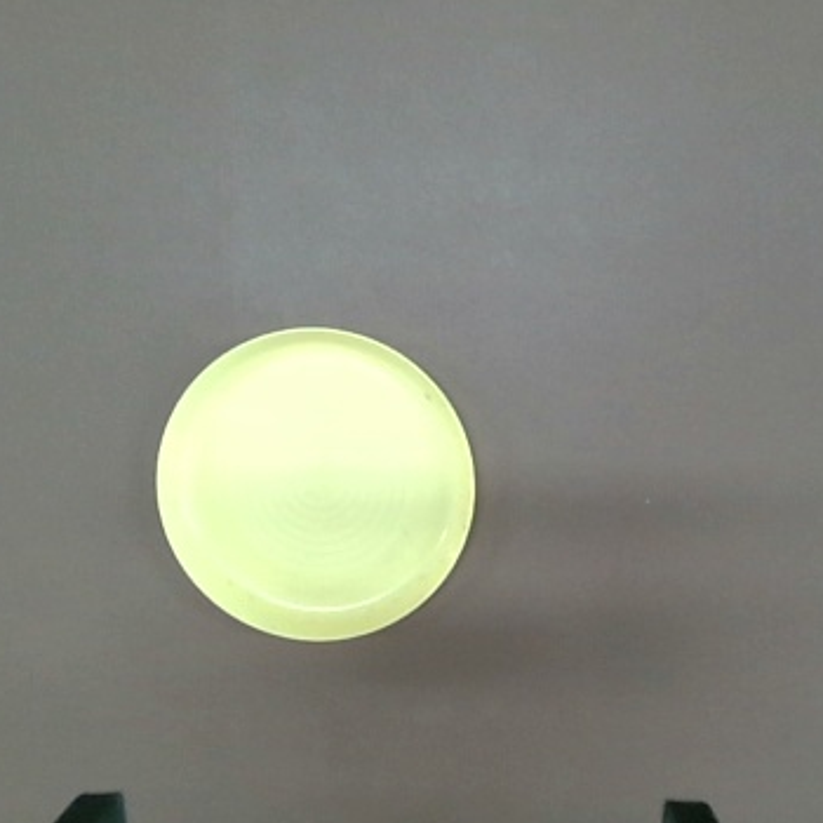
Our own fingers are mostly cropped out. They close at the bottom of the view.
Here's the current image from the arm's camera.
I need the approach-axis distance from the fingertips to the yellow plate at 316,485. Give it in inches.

15

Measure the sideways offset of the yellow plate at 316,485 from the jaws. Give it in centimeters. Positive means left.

7

